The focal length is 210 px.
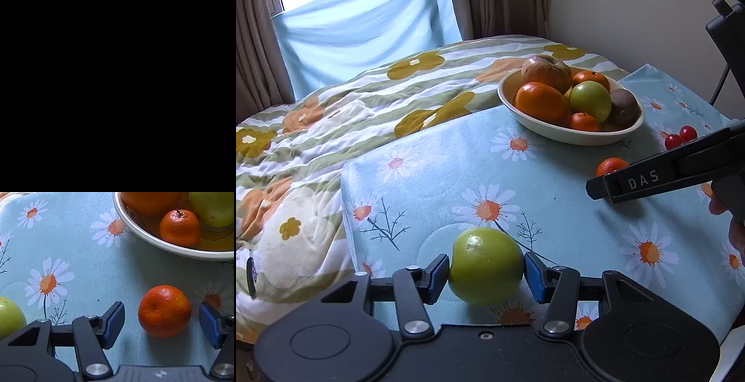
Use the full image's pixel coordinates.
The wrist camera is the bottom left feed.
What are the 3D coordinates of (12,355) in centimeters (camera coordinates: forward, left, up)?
(6.7, 3.7, -2.4)

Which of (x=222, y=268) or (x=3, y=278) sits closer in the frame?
(x=222, y=268)

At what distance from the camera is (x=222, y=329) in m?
0.089

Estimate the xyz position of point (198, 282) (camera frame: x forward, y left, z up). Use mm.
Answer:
(174, -68, 3)

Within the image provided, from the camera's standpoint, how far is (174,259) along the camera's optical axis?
0.190 metres

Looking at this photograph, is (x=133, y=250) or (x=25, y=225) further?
(x=25, y=225)

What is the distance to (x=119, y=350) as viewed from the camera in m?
0.171

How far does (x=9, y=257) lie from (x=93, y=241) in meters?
0.121

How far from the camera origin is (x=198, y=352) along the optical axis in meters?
0.152

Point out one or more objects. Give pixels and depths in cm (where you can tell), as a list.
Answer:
- pale blue daisy-print cloth [75, 239]: 23.6 cm
- small orange mandarin [165, 311]: 14.5 cm
- cream glazed bowl [215, 252]

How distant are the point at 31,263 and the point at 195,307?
18.4 centimetres

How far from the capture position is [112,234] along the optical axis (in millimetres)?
224

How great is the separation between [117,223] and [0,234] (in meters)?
0.188

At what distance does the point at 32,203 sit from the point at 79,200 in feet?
0.291

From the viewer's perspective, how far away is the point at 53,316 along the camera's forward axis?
202 millimetres

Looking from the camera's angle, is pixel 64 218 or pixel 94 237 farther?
pixel 64 218

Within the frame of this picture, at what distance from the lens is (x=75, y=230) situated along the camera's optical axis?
0.797 ft

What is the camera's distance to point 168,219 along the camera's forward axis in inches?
6.64
